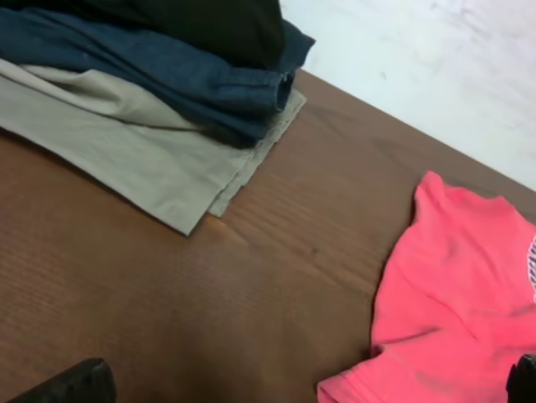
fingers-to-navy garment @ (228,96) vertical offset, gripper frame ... up 2.7 centimeters
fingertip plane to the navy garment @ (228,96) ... 24.1 centimeters
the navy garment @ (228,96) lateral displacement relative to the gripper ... left 6.1 centimeters
